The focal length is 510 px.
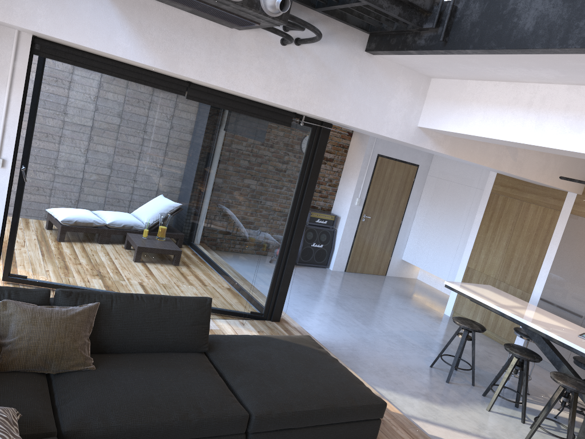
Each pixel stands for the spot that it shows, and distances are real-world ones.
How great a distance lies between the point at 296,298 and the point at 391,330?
4.24 feet

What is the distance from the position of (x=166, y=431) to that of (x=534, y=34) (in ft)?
9.65

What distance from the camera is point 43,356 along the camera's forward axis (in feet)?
8.43

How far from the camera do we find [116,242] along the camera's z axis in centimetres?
464

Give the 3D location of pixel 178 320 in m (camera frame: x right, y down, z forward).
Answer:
(-0.71, 0.58, 3.17)

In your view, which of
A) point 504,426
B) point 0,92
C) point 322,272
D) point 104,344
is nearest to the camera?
point 104,344

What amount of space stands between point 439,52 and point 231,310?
3020 millimetres

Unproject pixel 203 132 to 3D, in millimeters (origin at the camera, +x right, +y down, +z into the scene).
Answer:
(-811, -856, 4597)

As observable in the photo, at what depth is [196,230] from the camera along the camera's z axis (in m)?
4.79

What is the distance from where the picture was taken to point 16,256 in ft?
14.7

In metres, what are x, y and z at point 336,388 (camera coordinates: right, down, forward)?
(0.28, 1.03, 3.24)

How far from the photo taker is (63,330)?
2.65m

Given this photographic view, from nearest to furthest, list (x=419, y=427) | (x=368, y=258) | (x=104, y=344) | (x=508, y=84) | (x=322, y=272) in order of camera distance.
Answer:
(x=104, y=344) → (x=508, y=84) → (x=419, y=427) → (x=322, y=272) → (x=368, y=258)

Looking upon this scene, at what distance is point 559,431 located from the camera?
4.82m

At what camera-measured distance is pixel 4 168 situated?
11.4 ft

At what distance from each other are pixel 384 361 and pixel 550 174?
2935mm

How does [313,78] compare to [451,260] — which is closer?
[313,78]

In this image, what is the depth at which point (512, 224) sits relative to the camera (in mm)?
7122

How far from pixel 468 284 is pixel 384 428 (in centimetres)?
277

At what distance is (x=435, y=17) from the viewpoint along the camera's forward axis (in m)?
3.49

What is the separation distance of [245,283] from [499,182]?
4.38 meters

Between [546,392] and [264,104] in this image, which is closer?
[264,104]

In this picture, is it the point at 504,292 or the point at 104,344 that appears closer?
the point at 104,344
